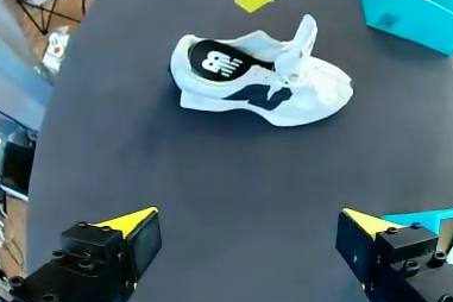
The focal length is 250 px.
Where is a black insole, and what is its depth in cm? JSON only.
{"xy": [215, 61], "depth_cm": 33.9}
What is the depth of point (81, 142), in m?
0.362
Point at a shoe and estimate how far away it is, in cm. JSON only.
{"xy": [255, 73], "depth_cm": 31.1}
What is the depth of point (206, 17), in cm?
46.2
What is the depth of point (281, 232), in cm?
35.7
